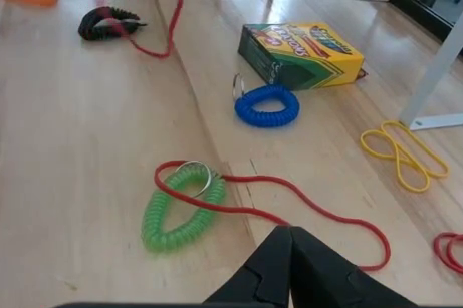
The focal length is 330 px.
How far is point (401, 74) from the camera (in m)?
0.365
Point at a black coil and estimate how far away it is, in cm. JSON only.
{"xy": [94, 31], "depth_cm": 27.7}
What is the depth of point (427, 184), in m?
0.245
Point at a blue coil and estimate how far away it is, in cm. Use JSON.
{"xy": [263, 119], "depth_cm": 24.6}
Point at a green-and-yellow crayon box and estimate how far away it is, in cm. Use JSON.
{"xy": [299, 55], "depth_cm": 28.1}
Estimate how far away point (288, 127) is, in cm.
25.6
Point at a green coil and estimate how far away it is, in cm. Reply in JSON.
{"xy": [161, 241], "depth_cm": 16.8}
